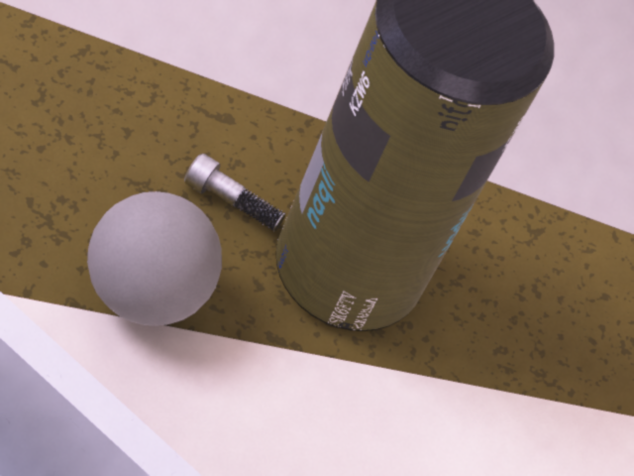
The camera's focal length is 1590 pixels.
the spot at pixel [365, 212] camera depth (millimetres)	483
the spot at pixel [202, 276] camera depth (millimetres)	495
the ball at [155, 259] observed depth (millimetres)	487
